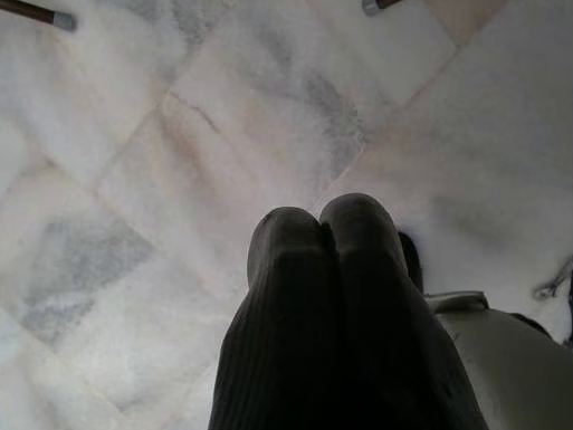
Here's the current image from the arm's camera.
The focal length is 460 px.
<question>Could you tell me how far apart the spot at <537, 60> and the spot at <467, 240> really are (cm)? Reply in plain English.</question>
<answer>Going straight from the spot at <537, 60> to the spot at <467, 240> covers 26.0cm.</answer>
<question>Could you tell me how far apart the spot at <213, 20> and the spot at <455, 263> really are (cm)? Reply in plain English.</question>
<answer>Going straight from the spot at <213, 20> to the spot at <455, 263> covers 48.9cm.</answer>
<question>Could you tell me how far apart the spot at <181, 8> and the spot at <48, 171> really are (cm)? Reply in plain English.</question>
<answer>Going straight from the spot at <181, 8> to the spot at <48, 171> covers 32.4cm.</answer>
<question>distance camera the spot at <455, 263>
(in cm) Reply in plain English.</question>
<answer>The camera sees the spot at <455, 263> at a depth of 63.9cm.</answer>
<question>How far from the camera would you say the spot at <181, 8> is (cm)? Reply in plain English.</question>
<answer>Seen from the camera, the spot at <181, 8> lies at a depth of 66.7cm.</answer>
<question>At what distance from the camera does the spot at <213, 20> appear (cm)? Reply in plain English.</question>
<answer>The spot at <213, 20> is at a depth of 66.1cm.</answer>
